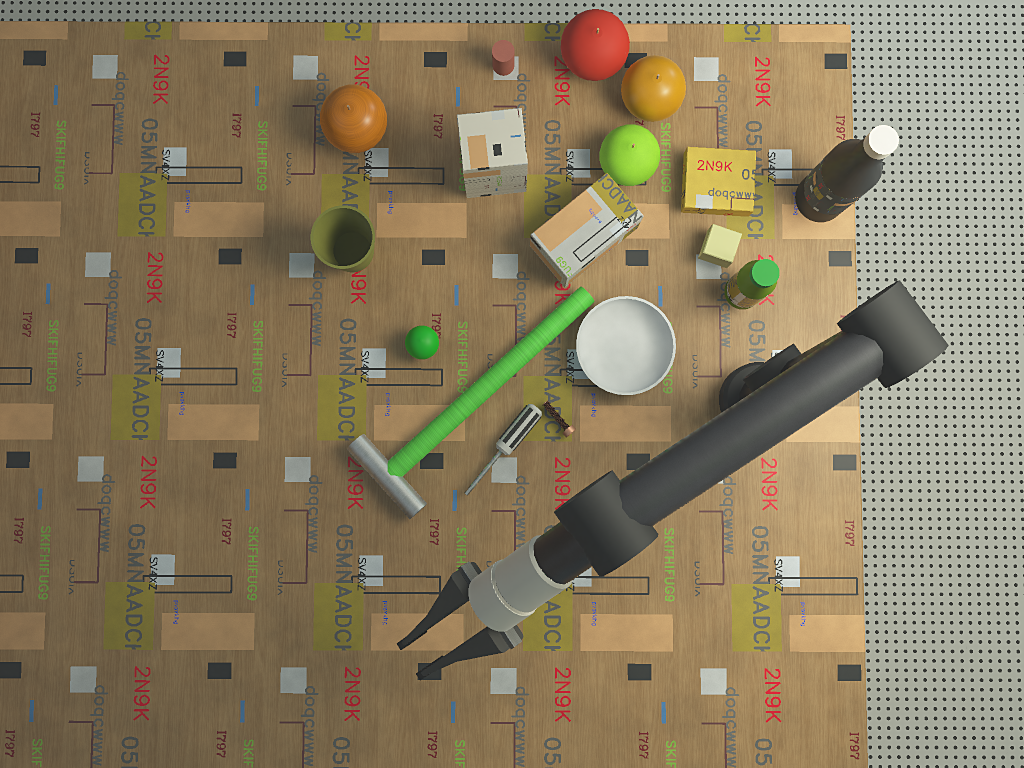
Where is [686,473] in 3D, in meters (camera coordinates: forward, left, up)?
(0.976, -0.152, -0.078)

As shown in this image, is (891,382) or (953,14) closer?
(891,382)

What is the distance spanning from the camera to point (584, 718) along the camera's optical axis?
1.297m

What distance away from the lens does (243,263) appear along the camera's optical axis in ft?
4.403

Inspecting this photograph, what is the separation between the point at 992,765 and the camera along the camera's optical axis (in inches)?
75.70

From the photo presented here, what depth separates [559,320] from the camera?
4.301 ft

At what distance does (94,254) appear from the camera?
1.343 metres

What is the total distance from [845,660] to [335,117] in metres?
0.860

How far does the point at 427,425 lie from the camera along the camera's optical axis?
1310mm

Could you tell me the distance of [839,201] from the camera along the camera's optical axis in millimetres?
1249

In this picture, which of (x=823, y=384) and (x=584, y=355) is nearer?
(x=823, y=384)

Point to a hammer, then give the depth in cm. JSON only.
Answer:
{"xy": [461, 408], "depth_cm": 130.2}

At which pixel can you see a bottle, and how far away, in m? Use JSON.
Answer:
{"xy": [845, 175], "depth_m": 1.192}

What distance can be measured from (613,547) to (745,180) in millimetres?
550

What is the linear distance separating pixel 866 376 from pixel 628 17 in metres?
1.256

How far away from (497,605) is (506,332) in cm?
39.3

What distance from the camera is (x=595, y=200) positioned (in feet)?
4.213

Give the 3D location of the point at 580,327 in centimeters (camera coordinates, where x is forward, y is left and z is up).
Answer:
(130.5, -8.0, 6.6)

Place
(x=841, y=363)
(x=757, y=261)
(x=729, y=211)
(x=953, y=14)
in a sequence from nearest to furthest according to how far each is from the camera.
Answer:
(x=841, y=363) < (x=757, y=261) < (x=729, y=211) < (x=953, y=14)
